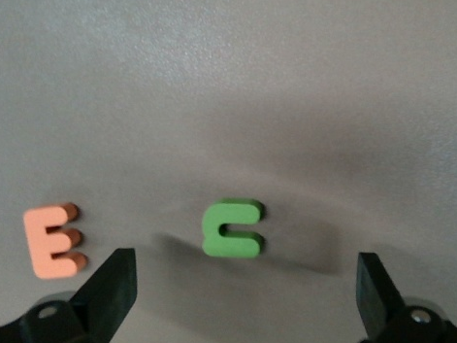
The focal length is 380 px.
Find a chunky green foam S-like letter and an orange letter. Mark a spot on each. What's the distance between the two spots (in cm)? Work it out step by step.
Chunky green foam S-like letter: at (221, 242), depth ~ 15.7 cm
Orange letter: at (48, 240), depth ~ 16.2 cm
Gap in the image plane ~ 7.6 cm
Depth gap = 16.2 - 15.7 = 0.5 cm
Straight-line distance = sqrt(gap in the image plane**2 + depth gap**2) = sqrt(7.6**2 + 0.5**2) = 7.6 cm
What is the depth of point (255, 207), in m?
0.155
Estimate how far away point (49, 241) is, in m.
0.162
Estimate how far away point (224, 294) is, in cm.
16.6
